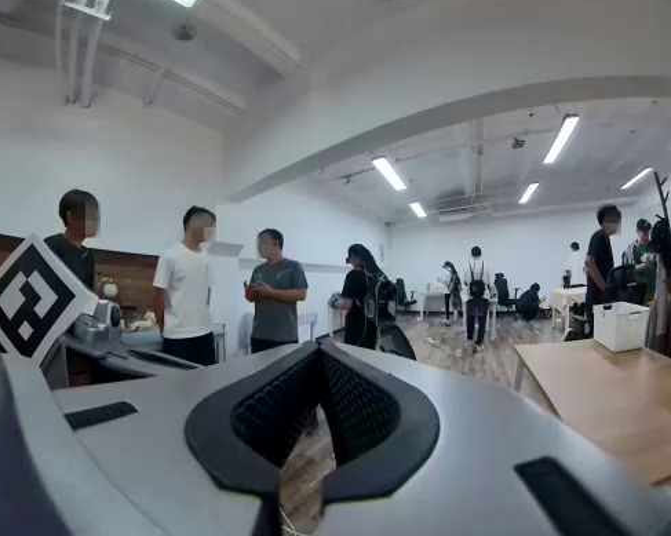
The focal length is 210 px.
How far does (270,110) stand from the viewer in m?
1.639

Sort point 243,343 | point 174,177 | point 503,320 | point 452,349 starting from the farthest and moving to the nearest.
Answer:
1. point 503,320
2. point 452,349
3. point 243,343
4. point 174,177

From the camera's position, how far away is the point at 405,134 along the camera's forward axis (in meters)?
1.157

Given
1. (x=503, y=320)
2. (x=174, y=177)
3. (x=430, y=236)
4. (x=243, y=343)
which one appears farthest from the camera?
(x=430, y=236)

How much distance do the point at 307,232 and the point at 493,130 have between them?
3732 mm

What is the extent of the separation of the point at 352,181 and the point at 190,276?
12.485ft

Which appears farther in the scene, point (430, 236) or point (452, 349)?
point (430, 236)

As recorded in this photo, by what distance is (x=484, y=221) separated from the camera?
17.786 feet

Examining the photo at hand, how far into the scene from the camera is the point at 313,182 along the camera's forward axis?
141.64 inches

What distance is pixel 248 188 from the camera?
1.860 meters

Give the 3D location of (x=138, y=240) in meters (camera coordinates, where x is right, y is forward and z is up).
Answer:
(-1.805, 1.434, 0.198)

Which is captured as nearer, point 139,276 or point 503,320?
point 139,276

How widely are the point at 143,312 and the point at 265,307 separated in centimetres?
117.9

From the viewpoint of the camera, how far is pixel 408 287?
6.628m

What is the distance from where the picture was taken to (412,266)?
6.512 m

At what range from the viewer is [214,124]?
1.931 meters

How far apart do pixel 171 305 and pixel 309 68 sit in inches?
89.54

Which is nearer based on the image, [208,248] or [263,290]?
[263,290]

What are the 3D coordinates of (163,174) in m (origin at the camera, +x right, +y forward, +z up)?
(-1.738, 1.558, 0.900)

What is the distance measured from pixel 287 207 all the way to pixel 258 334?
210.2 centimetres

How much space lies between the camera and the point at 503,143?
2910 mm

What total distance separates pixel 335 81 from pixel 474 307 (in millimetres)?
3528

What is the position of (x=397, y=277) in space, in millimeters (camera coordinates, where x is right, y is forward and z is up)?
(2052, 6807, -340)
